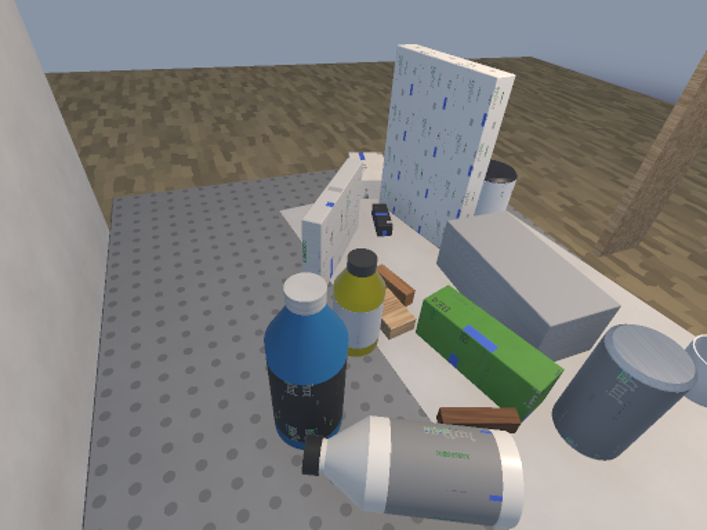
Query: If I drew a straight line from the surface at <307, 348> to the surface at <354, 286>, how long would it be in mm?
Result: 118mm
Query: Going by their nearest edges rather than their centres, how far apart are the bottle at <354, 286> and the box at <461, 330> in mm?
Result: 46mm
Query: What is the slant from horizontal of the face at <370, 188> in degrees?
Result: 90 deg
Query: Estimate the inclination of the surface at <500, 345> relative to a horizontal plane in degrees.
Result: 0 deg
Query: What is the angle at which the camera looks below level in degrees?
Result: 40 deg
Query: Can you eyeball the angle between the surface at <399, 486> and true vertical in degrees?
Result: 42 deg
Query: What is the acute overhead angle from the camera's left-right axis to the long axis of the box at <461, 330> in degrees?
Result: 52 deg
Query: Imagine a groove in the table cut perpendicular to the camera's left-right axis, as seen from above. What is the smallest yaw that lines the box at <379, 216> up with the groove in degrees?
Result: 9 deg
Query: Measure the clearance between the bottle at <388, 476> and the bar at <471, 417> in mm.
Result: 18mm
